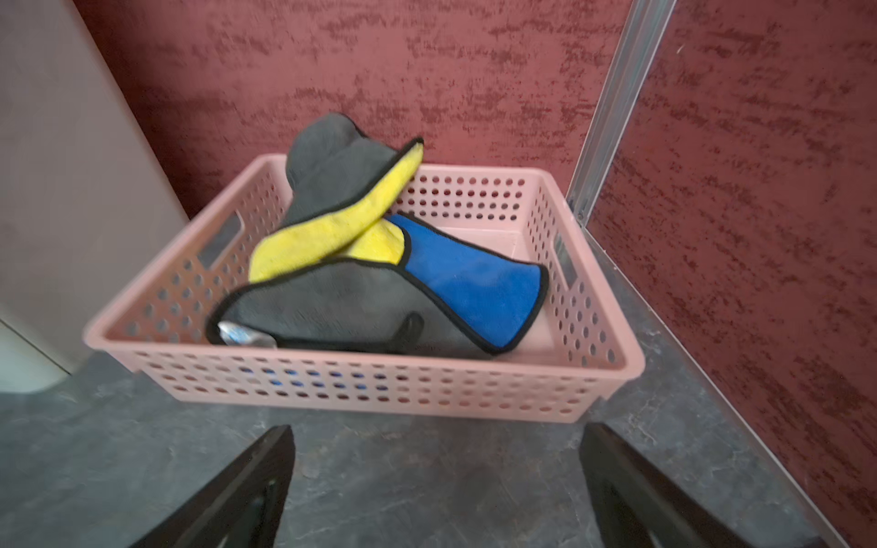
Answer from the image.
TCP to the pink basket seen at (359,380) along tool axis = 3.3 in.
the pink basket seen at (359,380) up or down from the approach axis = Down.
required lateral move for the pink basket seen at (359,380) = Left.
